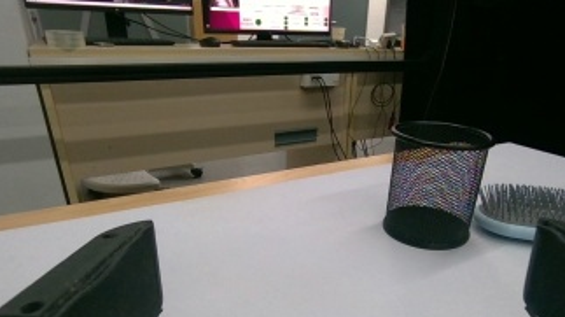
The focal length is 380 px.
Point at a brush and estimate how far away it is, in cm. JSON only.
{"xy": [515, 205], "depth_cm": 37.7}
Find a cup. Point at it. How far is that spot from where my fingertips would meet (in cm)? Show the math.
Where the fingertips would meet: pixel (333, 235), depth ≈ 11.4 cm
Cup: pixel (441, 149), depth ≈ 30.3 cm
Forward = object depth − fingertip depth = 30.3 − 11.4 = 18.9 cm
Right of the fingertips ≈ 10.2 cm
Down from the fingertips ≈ -5.6 cm
Straight-line distance = √(forward² + right² + down²) = √(18.9² + 10.2² + (-5.6)²) = 22.2 cm
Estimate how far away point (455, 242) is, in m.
0.347
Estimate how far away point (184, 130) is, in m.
1.435
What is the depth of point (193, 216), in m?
0.397
